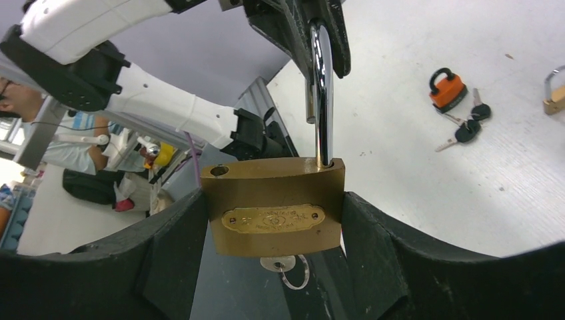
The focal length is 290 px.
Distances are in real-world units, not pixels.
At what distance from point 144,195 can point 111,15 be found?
8.229 feet

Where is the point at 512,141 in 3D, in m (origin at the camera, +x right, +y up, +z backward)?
(0.284, 0.022, -0.350)

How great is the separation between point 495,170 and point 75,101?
0.55 metres

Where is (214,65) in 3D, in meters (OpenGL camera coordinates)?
(-0.168, 0.242, -0.740)

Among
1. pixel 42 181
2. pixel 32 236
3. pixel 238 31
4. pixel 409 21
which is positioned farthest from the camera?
pixel 42 181

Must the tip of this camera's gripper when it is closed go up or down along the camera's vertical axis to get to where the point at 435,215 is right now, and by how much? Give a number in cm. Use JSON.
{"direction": "down", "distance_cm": 5.5}

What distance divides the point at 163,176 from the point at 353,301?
802 mm

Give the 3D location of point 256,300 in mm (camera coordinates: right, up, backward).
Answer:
(-45, -260, -533)

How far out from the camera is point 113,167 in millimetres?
1402

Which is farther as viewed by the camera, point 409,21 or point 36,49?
point 409,21

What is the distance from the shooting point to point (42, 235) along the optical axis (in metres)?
2.09

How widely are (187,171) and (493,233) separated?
2.560 feet

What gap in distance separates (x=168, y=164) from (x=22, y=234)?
181.0 centimetres

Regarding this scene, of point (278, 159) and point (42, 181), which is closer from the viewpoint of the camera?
point (278, 159)

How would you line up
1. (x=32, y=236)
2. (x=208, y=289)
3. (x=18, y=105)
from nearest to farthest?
(x=208, y=289), (x=18, y=105), (x=32, y=236)

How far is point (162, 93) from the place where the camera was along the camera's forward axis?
0.44 m

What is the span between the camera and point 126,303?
6.5cm

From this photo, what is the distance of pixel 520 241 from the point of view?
12.32 inches

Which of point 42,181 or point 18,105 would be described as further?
point 42,181

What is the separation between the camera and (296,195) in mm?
132

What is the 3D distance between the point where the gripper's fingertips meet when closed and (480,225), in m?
0.32

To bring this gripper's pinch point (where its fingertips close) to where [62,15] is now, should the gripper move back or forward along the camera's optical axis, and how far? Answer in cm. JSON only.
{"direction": "forward", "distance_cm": 14.4}

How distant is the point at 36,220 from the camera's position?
212.9 cm

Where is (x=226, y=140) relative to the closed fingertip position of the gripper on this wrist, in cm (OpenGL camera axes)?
(-9.1, 5.2, -36.0)

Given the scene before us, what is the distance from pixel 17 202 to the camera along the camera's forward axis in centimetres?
212.3

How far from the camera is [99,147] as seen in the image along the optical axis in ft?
4.47

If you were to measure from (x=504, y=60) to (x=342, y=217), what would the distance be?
1.335ft
